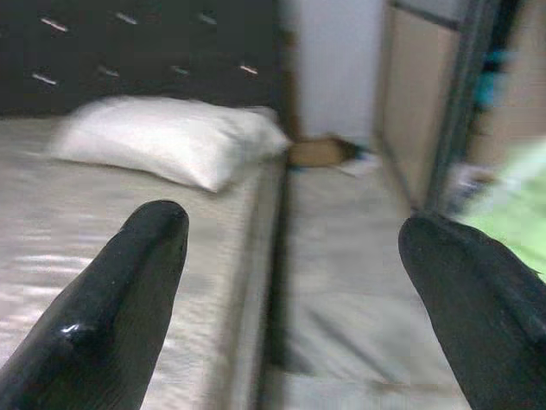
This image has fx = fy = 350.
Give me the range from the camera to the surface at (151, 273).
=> 7.4 centimeters
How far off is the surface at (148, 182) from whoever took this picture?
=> 97.7 centimeters
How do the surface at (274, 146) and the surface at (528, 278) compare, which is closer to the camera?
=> the surface at (528, 278)
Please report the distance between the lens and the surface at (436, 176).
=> 110.3 centimeters
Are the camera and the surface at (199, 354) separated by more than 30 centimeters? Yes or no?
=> yes
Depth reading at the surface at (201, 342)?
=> 53.8 centimeters
